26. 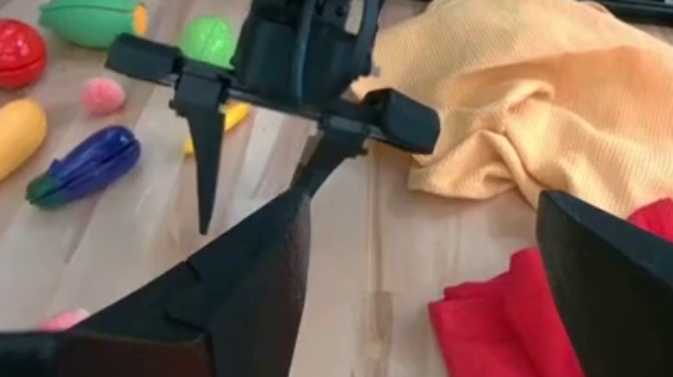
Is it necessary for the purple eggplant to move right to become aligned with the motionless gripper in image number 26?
Yes.
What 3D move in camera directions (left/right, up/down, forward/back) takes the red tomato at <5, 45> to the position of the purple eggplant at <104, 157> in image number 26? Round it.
4in to the right, 3in down, 2in back.
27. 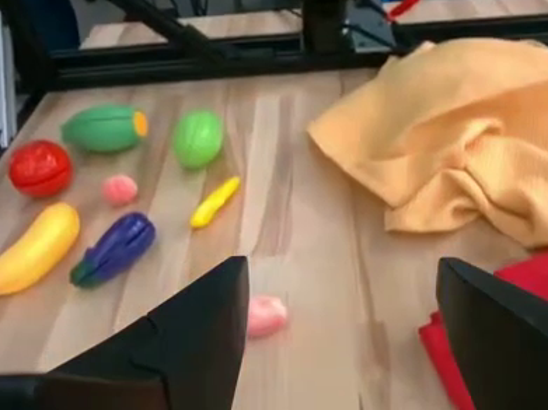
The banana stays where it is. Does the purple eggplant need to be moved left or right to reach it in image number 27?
Left.
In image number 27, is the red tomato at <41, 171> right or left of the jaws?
Left.
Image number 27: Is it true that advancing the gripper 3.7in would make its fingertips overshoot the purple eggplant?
No.
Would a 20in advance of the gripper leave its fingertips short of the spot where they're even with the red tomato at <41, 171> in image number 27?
No.
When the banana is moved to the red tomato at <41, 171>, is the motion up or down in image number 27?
Up.
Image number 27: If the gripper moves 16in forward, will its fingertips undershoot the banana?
No.
